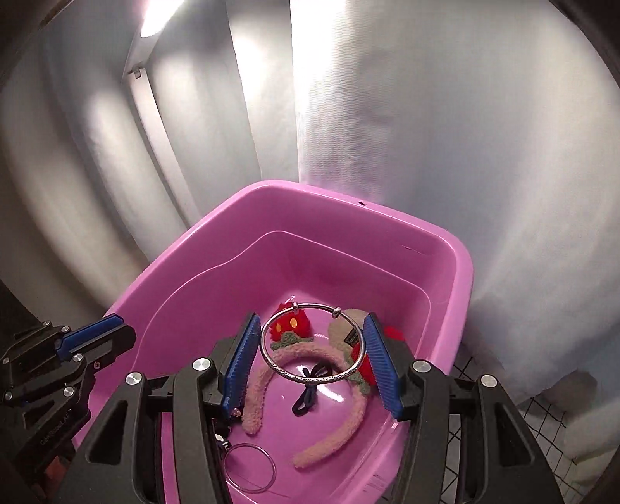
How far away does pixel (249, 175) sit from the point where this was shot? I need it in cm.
41.8 cm
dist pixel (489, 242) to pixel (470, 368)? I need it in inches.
7.2 in
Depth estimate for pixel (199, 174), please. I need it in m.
0.348 m
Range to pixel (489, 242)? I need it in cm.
21.0 cm
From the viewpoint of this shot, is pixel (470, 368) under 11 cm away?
No
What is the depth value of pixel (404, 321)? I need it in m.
0.273 m
